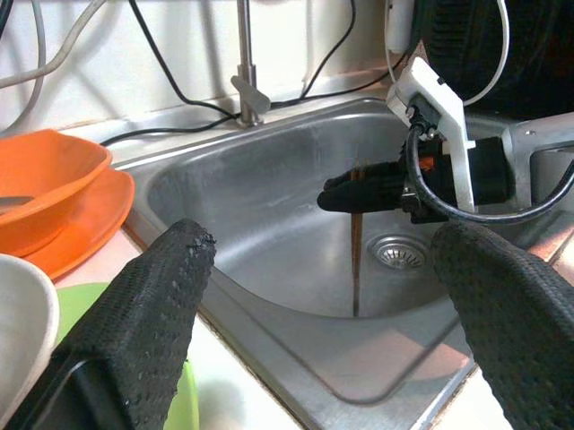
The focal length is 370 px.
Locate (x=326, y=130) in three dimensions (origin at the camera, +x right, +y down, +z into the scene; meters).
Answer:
(0.065, -0.145, 0.607)

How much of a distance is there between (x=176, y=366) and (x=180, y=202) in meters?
0.396

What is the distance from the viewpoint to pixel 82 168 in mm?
330

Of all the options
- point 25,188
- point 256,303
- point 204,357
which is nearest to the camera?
point 204,357

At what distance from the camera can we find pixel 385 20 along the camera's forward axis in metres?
0.671

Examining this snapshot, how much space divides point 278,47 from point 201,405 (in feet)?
1.932

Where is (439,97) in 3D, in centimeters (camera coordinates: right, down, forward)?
(9.3, -7.3, 21.9)

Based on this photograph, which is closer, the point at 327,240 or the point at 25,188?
the point at 25,188

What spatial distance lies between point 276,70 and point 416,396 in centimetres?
58.5

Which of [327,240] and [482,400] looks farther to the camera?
[327,240]

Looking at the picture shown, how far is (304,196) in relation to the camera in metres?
0.628

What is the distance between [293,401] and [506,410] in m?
0.116

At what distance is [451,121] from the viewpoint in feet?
0.723

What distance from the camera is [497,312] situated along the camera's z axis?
0.075 meters

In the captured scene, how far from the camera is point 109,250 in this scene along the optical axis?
0.291 metres

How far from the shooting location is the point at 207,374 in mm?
188

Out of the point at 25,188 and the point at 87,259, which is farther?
the point at 25,188

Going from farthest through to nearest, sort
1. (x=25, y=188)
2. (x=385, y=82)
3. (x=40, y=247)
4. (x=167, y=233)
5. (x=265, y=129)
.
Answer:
(x=385, y=82)
(x=265, y=129)
(x=25, y=188)
(x=40, y=247)
(x=167, y=233)

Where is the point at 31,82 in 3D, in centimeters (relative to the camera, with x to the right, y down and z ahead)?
(-29.3, -15.4, 41.2)

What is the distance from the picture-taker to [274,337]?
8.12 inches

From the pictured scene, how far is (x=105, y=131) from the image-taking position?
1.574ft

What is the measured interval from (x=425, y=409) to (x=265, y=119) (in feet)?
1.681

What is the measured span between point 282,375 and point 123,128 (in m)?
0.431
